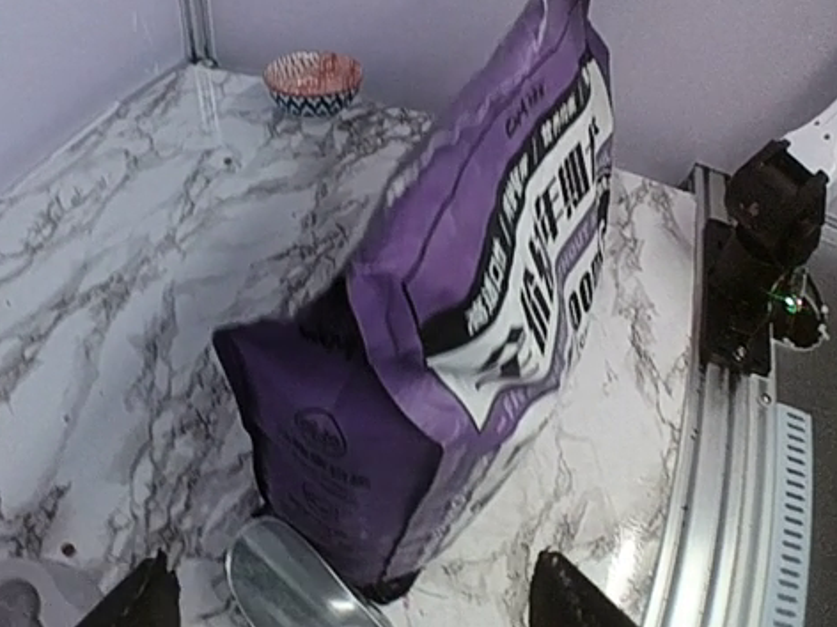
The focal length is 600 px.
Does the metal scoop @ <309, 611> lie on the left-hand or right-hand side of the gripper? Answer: left
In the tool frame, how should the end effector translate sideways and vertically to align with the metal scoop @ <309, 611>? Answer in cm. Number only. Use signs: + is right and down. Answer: [-2.2, 20.8]
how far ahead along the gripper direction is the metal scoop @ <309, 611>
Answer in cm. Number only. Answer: 13.3
